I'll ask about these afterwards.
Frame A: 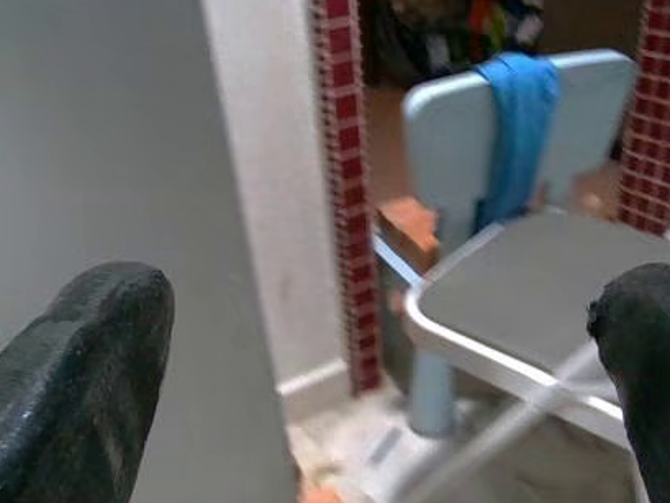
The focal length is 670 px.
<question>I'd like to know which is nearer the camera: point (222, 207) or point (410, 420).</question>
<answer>Point (222, 207).</answer>
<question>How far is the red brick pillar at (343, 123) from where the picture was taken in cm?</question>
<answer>About 101.7 cm.</answer>
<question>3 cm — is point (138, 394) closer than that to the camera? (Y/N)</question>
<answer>N.</answer>
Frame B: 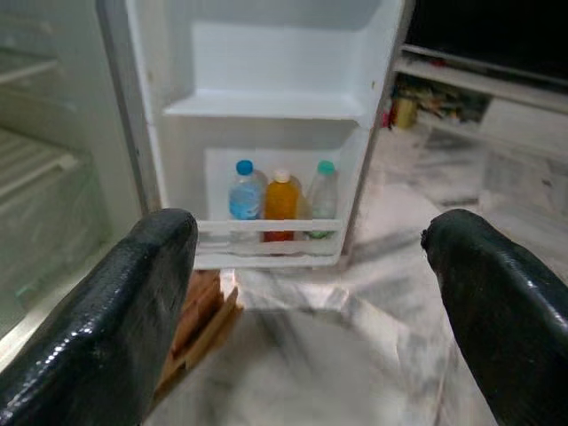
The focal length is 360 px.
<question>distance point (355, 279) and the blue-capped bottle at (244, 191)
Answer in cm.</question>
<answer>About 58.2 cm.</answer>
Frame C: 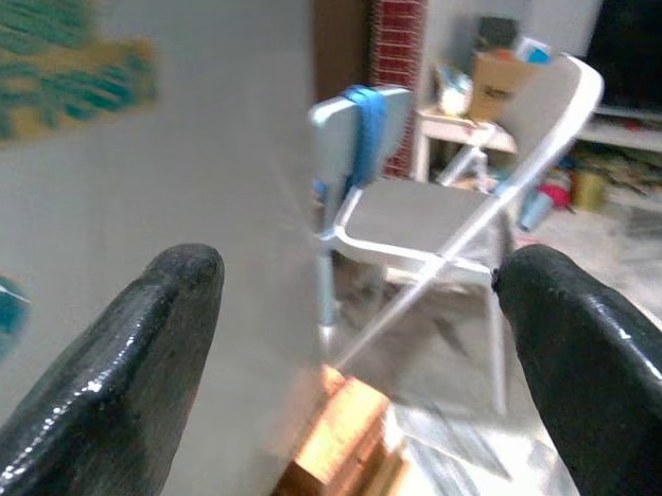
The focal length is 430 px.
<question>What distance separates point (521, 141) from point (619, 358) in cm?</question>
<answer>About 84.6 cm.</answer>
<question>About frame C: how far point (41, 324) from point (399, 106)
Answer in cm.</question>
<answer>About 98.8 cm.</answer>
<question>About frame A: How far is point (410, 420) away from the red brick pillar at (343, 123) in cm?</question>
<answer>About 52.3 cm.</answer>
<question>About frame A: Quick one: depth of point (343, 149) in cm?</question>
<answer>About 103.3 cm.</answer>
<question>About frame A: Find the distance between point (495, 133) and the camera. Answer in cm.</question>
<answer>About 92.0 cm.</answer>
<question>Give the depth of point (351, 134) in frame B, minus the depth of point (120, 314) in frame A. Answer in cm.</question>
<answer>56.1 cm.</answer>
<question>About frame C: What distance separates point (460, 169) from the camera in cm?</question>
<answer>About 109.6 cm.</answer>
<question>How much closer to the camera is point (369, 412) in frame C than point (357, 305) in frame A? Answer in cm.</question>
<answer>38.4 cm.</answer>
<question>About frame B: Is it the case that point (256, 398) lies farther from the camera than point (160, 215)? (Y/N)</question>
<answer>Y.</answer>
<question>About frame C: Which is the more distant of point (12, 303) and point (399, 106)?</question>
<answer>Point (399, 106).</answer>
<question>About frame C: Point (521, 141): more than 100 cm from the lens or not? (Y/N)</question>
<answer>N.</answer>
